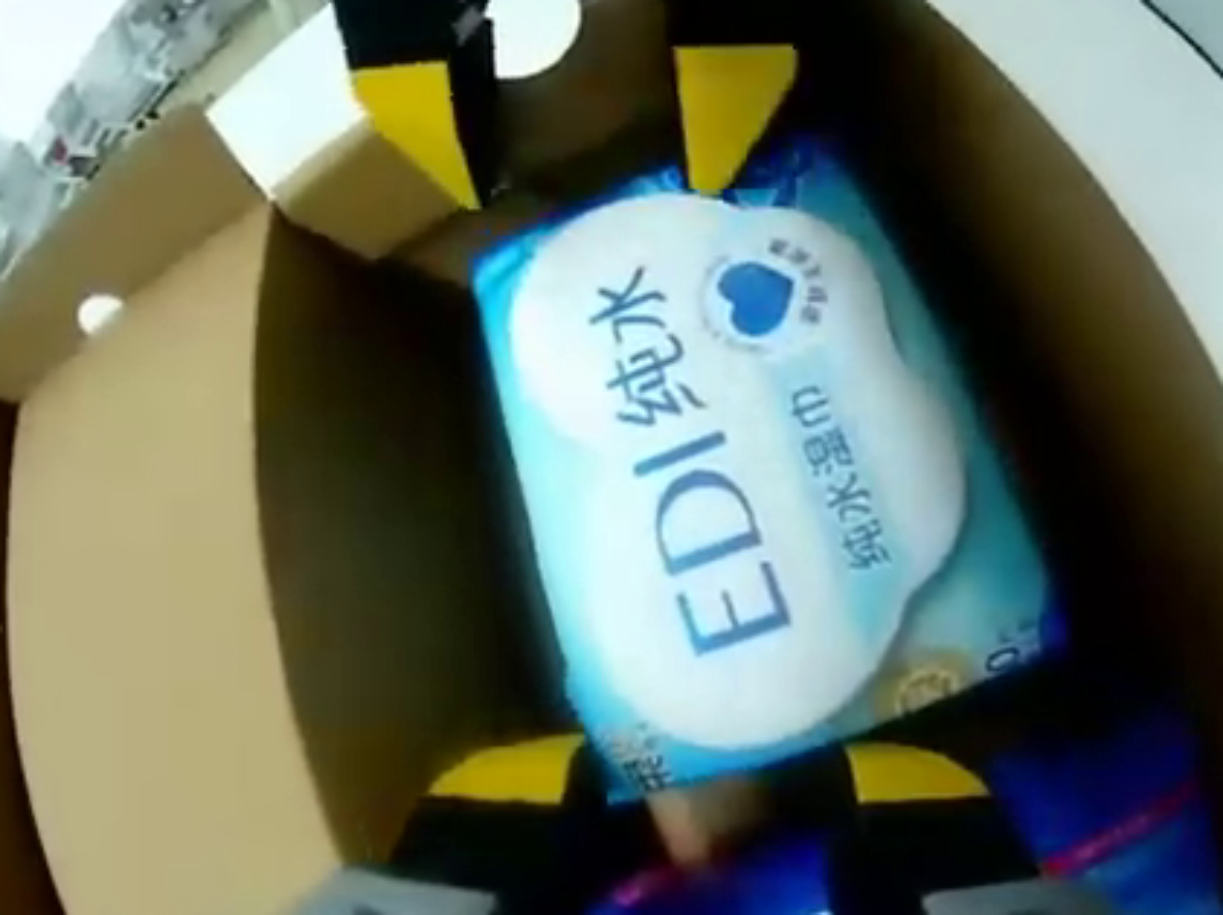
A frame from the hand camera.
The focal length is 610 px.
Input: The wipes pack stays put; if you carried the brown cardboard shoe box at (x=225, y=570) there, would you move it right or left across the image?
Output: right
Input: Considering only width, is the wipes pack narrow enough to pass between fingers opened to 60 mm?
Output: no
